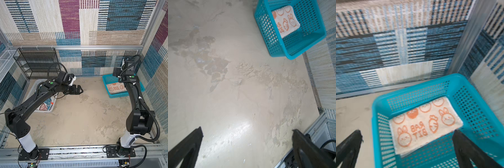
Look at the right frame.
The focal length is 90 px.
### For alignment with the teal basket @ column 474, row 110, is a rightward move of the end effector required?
Yes

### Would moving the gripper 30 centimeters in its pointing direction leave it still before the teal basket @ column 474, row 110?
No

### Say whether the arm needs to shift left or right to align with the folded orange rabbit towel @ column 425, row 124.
Right

